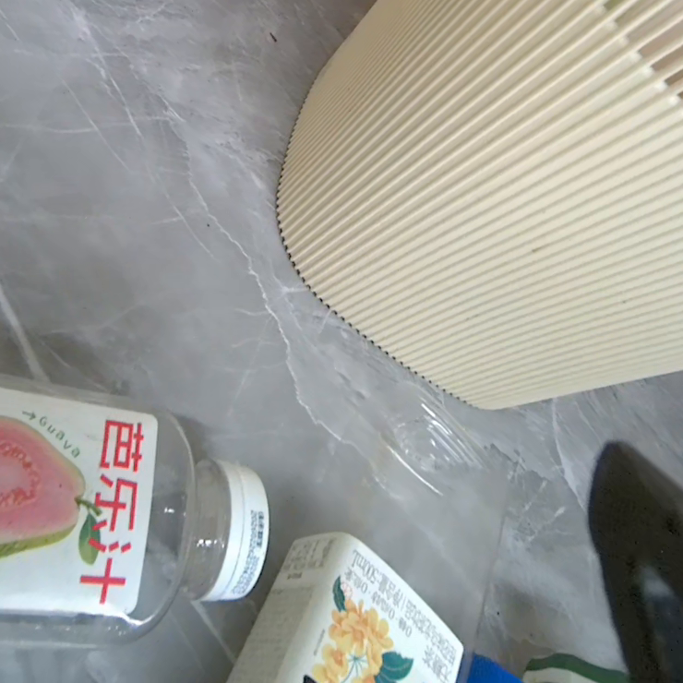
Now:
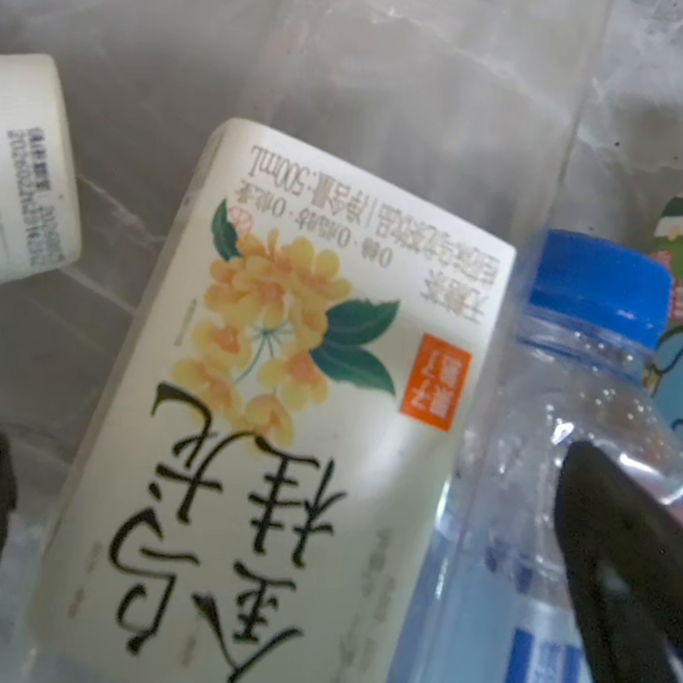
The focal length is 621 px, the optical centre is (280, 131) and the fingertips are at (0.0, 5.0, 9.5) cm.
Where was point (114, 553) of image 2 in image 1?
out of view
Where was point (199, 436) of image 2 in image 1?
out of view
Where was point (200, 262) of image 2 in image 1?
[327, 609]
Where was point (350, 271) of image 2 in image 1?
[393, 634]
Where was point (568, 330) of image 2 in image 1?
out of view
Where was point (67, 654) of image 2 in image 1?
out of view
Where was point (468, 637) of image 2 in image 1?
out of view
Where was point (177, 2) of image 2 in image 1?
[279, 446]
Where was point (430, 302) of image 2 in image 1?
[426, 664]
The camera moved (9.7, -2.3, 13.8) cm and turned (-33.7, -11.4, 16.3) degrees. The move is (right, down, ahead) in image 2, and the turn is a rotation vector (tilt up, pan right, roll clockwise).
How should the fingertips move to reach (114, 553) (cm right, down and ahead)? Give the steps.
In image 1: out of view, so can't triangulate
Depth by eye ≈ 9.3 cm
Right of the camera ≈ -2.5 cm
Down from the camera ≈ 5.9 cm
Offset = (right, down, depth) - fingertips = (-2.5, 5.9, 9.3) - (0.0, 5.0, 9.5) = (-2.5, 0.9, -0.2) cm
Between the fingers? maybe
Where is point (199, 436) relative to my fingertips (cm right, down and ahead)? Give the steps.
In image 1: out of view, so can't triangulate
Depth by eye ≈ 9.7 cm
Right of the camera ≈ -1.3 cm
Down from the camera ≈ 4.5 cm
Offset = (right, down, depth) - fingertips = (-1.3, 4.5, 9.7) - (0.0, 5.0, 9.5) = (-1.3, -0.5, 0.2) cm
Between the fingers? yes
